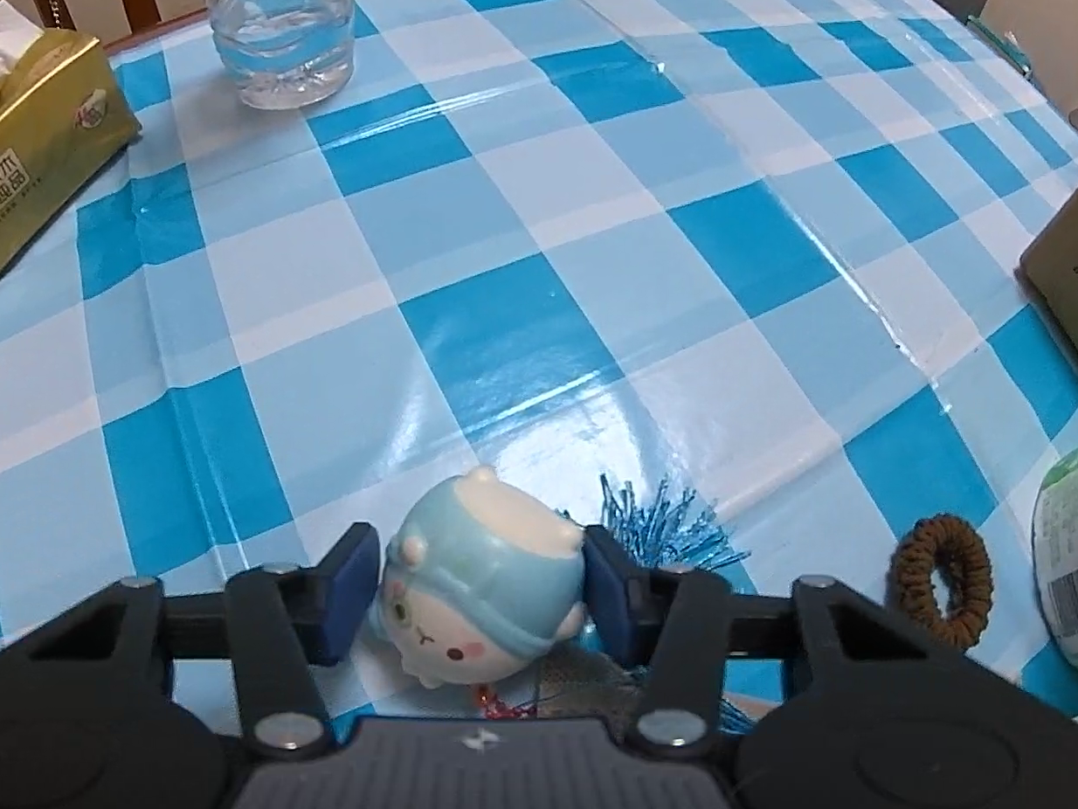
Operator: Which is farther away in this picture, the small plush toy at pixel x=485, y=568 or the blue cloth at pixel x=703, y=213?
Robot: the blue cloth
